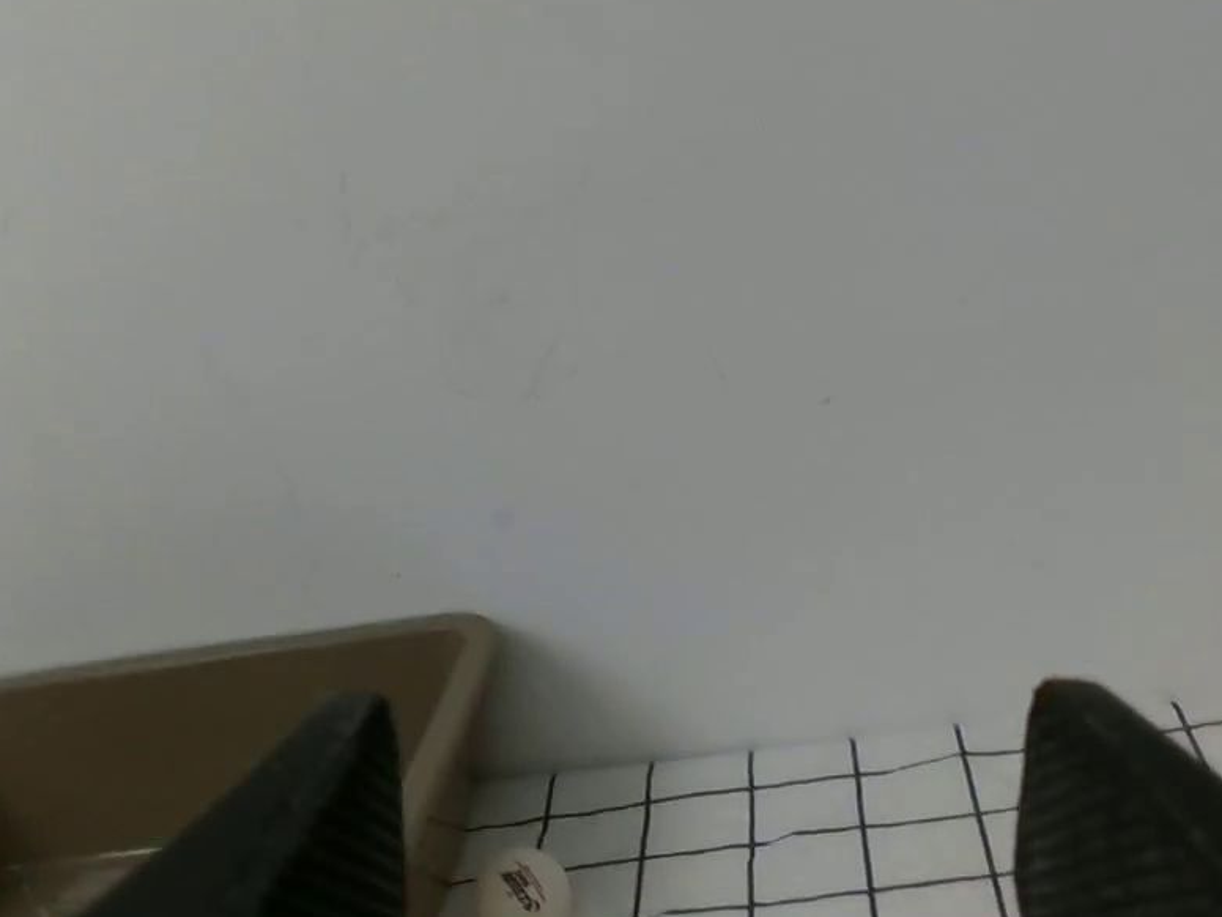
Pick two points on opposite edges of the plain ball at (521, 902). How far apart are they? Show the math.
True span ≈ 3.6 cm
Opposite edges: (477, 902), (570, 902)
Span in the image = 570 - 477 = 93 px
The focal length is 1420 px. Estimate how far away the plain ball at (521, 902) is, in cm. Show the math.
Depth = focal length * true span / span in the image = 1420 * 3.6 / 93 = 55.0 cm
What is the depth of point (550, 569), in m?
0.654
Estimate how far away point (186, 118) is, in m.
0.589
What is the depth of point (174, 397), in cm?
63.6
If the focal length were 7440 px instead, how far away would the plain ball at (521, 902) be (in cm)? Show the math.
Depth = focal length * true span / span in the image = 7440 * 3.6 / 93 = 288.0 cm
